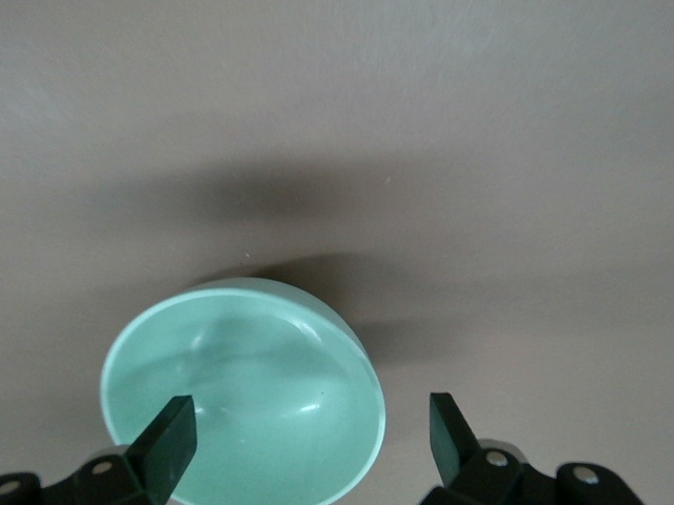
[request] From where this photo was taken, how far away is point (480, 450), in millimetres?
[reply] Estimated at 109 millimetres.
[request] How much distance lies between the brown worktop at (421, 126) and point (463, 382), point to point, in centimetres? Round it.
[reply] Roughly 15 centimetres in a straight line.
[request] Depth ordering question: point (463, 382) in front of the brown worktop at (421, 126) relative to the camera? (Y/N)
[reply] N
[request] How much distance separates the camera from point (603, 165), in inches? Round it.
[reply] That's 8 inches.
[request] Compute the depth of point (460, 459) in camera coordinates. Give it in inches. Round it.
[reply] 4 inches or so.
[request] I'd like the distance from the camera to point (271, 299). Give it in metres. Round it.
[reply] I'd estimate 0.18 metres.
